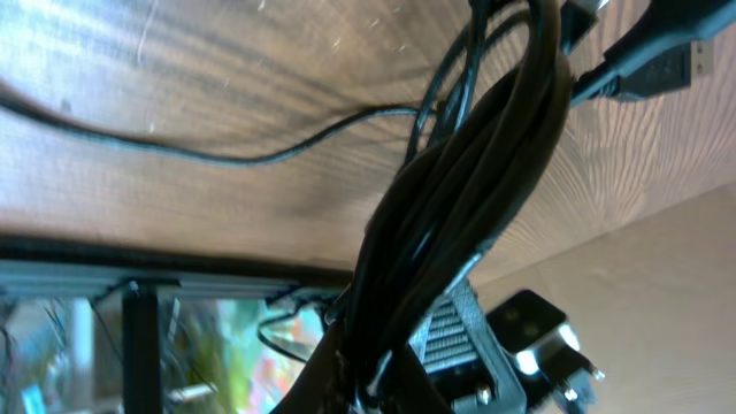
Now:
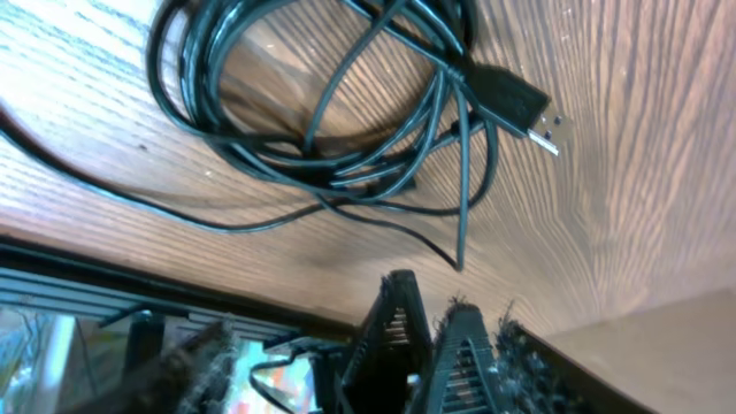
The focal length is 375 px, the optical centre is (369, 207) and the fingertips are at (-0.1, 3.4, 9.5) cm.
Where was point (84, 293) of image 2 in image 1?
[60, 275]
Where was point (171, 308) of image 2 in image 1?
[159, 279]
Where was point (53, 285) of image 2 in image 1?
[21, 271]
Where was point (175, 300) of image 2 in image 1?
[161, 269]
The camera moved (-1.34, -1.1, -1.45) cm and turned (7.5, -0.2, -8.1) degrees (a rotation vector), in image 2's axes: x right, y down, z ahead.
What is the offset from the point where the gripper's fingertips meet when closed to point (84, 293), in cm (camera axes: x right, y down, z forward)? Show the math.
Same point in image 1: (60, 275)
Lens distortion: small
With the camera's turn undone = (60, 275) rotated by (-7.5, 0.2, 8.1) degrees = (44, 281)
Disparity in x = 44 - 84 = -40 px
Pixels from centre = 44 - 369 = -325 px
Depth = (focal length * move right - pixels from centre * move ahead) / disparity = (375 * (-1.34) - (-325) * (-1.45)) / (-40) = (-502.5 - 471.25) / (-40) = -973.75 / (-40) = 24.3 cm
Right of the camera ~ -18.7 cm
Down from the camera ~ 5.7 cm
Offset = (right, down, depth) - fingertips = (-18.7, 5.7, 24.3) - (-0.1, 3.4, 9.5) = (-18.6, 2.3, 14.8) cm
If I closed now, would that point be between the fingertips? no
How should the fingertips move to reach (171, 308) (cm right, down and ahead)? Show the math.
Same point in image 1: (159, 279)
Lens distortion: small
With the camera's turn undone = (159, 279) rotated by (-7.5, 0.2, 8.1) degrees = (143, 300)
Disparity in x = 143 - 171 = -28 px
Pixels from centre = 143 - 369 = -226 px
Depth = (focal length * move right - pixels from centre * move ahead) / disparity = (375 * (-1.34) - (-226) * (-1.45)) / (-28) = (-502.5 - 327.7) / (-28) = -830.2 / (-28) = 29.7 cm
Right of the camera ~ -15.8 cm
Down from the camera ~ 8.1 cm
Offset = (right, down, depth) - fingertips = (-15.8, 8.1, 29.7) - (-0.1, 3.4, 9.5) = (-15.7, 4.7, 20.2) cm
If I closed now, would that point be between the fingertips? no
